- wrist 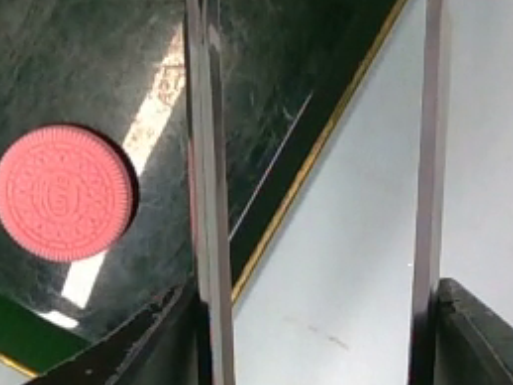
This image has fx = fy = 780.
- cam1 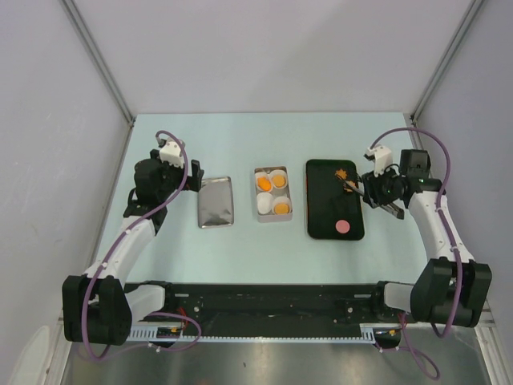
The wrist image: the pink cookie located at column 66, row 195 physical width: 4.4 cm.
